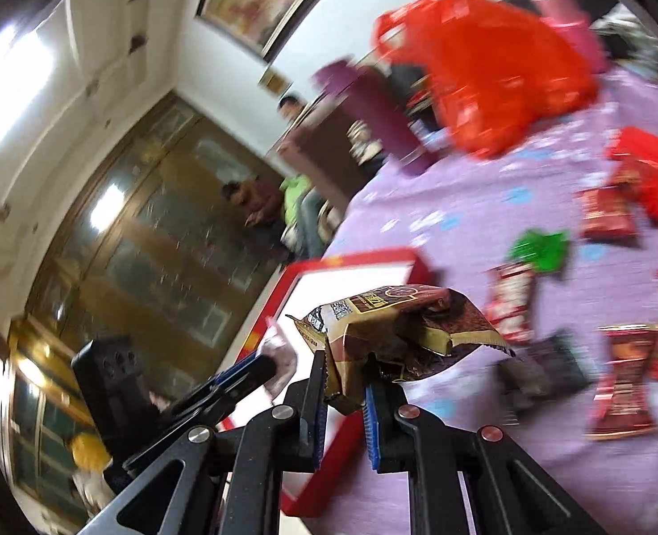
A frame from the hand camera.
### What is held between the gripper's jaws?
A brown-and-gold snack packet

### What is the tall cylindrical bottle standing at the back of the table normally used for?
Holding drinks

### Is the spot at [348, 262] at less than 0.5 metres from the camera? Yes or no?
yes

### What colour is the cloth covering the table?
Purple

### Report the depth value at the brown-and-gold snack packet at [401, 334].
~0.11 metres

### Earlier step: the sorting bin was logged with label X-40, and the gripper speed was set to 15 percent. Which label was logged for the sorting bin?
X-40

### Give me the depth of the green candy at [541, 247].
~0.16 metres

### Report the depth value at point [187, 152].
~2.81 metres

